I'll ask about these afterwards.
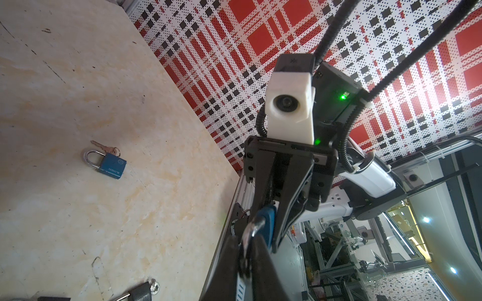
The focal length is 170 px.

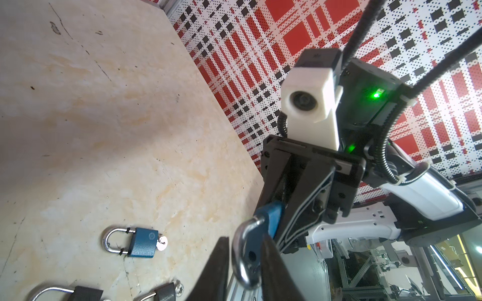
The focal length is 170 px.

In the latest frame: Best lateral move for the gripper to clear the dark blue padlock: right.
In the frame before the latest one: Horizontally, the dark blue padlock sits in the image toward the left.
